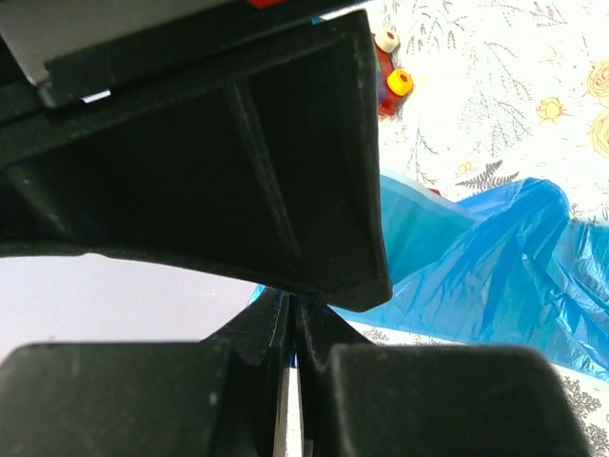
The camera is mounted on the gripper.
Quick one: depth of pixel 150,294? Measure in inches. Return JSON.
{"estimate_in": 21.9}

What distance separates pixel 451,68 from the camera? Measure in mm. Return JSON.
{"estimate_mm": 371}

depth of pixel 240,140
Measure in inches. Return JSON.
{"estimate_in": 2.8}

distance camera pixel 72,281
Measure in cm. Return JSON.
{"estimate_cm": 51.3}

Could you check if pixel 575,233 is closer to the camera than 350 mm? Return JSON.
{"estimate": true}

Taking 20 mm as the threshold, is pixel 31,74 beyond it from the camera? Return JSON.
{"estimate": true}

